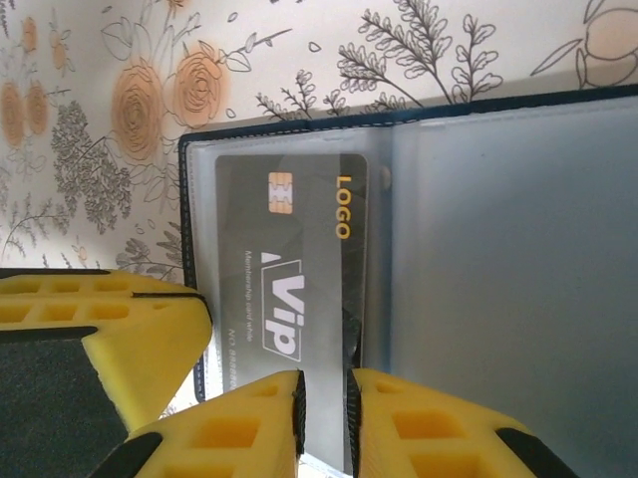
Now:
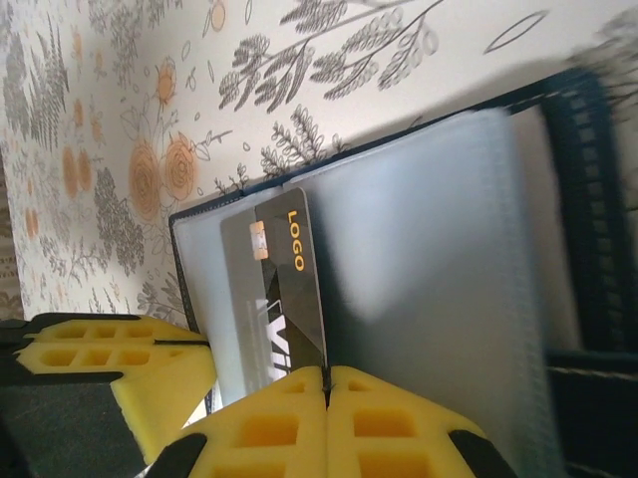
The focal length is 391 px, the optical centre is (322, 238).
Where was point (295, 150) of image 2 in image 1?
[398, 43]
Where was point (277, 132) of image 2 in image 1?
[369, 23]
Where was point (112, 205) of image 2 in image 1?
[81, 148]
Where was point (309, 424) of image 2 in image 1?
on the gripper
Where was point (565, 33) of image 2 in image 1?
out of view
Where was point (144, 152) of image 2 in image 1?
[139, 74]
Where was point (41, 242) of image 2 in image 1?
out of view
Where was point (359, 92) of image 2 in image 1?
out of view
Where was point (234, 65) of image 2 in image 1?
out of view
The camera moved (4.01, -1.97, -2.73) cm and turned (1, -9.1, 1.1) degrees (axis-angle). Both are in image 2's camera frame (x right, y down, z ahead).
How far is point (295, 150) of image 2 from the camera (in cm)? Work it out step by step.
Match in image 1: (398, 43)
Lens distortion: small
Corrected for the turn = (398, 43) rotated by (-1, 9.1, -1.1) degrees = (460, 41)
Shift in x = 460 - 295 = 165 px
Pixels from centre = 460 - 322 = 138 px
Depth = (focal length × move right - pixels from centre × move ahead) / shift = (391 × 4.01 - 138 × (-2.73)) / 165 = (1567.91 - (-376.74)) / 165 = 1944.65 / 165 = 11.8 cm
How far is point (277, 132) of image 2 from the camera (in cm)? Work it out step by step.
Match in image 1: (369, 23)
Lens distortion: small
Corrected for the turn = (369, 23) rotated by (-1, 9.1, -1.1) degrees = (429, 24)
Shift in x = 429 - 277 = 152 px
Pixels from centre = 429 - 322 = 107 px
Depth = (focal length × move right - pixels from centre × move ahead) / shift = (391 × 4.01 - 107 × (-2.73)) / 152 = (1567.91 - (-292.11)) / 152 = 1860.02 / 152 = 12.2 cm
